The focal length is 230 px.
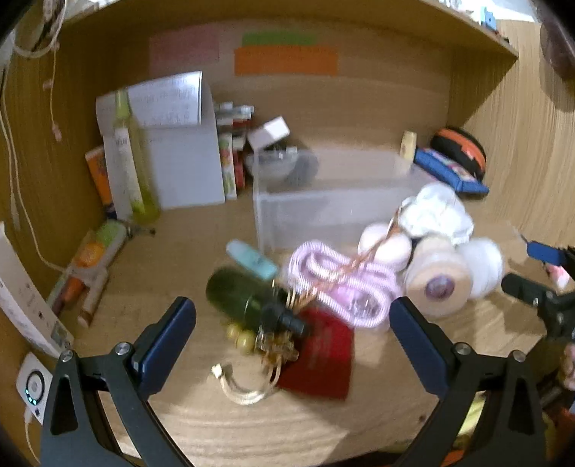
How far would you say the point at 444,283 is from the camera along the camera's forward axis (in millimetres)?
168

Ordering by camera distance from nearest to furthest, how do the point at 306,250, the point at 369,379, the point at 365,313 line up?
the point at 369,379
the point at 365,313
the point at 306,250

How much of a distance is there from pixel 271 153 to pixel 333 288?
244 millimetres

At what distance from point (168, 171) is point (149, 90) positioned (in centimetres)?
14.1

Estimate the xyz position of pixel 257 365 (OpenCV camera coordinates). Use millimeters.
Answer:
(-24, 104, 163)

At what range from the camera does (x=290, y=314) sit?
0.156 metres

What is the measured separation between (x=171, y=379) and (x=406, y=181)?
41.5cm

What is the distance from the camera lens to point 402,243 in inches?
8.96

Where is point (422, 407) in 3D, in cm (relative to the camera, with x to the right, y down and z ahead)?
(10.2, 13.3, 11.8)

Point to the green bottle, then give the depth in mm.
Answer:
(247, 296), 170 mm

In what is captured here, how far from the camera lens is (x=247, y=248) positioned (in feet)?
0.860

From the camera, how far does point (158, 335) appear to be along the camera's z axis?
0.072 meters

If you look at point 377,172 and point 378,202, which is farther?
point 377,172

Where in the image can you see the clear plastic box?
(330, 198)

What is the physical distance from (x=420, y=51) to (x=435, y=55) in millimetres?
51

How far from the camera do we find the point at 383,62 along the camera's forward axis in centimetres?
37.7

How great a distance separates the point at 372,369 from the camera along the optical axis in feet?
0.508

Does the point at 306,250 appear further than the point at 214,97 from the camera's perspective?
No

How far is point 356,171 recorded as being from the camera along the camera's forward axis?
1.279 feet
